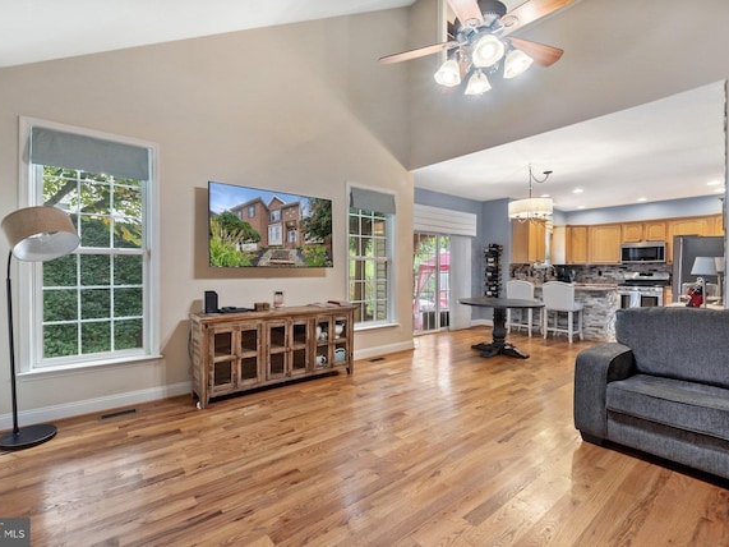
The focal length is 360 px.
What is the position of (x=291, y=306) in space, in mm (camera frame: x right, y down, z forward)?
(-822, 365, 3976)

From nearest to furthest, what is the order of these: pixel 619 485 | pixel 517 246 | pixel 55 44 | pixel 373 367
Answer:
pixel 619 485
pixel 55 44
pixel 373 367
pixel 517 246

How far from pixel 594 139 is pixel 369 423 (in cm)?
388

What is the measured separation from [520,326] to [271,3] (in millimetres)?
6221

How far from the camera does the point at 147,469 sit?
208cm

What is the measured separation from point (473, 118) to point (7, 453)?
5.29m

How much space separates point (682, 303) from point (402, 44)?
502 centimetres

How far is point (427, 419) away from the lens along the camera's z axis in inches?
113

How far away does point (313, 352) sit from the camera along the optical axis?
3.75 metres

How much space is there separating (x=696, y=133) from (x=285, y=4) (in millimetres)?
4445

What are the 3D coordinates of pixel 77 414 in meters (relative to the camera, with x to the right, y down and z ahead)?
(-2.29, 1.13, 2.76)

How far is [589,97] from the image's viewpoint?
357 cm

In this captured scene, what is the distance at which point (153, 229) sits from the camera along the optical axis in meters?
3.11

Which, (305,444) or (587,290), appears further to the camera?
(587,290)

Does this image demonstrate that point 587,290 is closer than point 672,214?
Yes

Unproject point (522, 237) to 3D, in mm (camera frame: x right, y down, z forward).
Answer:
(3215, -742, 7450)

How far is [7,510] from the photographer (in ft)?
5.56

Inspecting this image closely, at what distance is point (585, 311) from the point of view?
20.5 feet

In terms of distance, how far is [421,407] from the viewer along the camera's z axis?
3.13 meters

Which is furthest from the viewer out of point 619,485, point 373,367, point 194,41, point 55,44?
point 373,367

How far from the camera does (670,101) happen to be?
3222mm

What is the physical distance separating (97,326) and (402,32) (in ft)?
17.2

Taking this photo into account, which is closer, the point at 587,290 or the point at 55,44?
the point at 55,44
